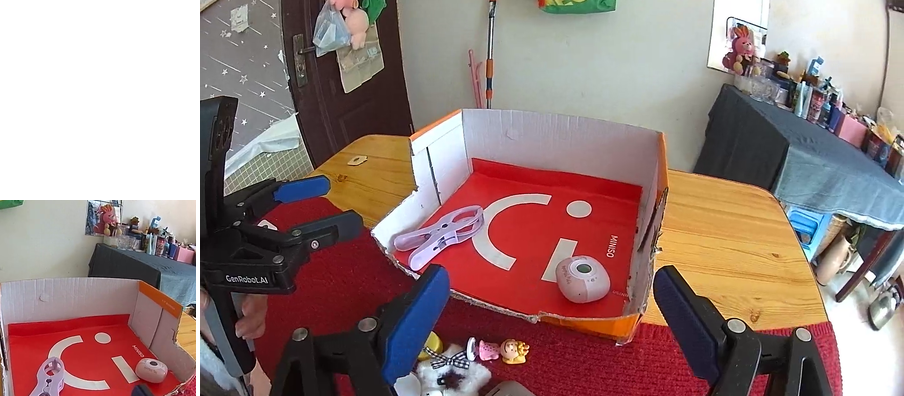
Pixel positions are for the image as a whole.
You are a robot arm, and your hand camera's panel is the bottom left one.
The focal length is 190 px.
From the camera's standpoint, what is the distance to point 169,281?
3.050ft

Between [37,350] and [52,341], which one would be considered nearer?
[37,350]

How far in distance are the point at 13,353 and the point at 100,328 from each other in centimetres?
18.2

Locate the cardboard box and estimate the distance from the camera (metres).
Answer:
(71, 294), 0.353 metres

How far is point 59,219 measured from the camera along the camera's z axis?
48.02 inches

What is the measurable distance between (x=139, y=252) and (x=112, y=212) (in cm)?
34.5

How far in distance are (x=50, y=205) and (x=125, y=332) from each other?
1.078 meters

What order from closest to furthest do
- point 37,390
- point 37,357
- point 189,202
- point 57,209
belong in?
point 37,390, point 37,357, point 57,209, point 189,202

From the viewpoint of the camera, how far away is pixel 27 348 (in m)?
0.303

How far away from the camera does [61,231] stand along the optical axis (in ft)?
4.142

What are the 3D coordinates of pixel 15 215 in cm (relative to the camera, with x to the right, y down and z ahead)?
(-48.6, -54.7, 107.2)

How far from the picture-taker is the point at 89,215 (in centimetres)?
130.7

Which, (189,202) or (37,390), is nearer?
(37,390)

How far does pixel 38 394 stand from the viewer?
7.87 inches

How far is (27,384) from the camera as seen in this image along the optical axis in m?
0.235

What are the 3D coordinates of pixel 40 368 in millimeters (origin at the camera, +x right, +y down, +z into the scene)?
(-77, 95, 243)

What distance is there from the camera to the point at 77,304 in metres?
0.366

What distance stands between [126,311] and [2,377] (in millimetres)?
290
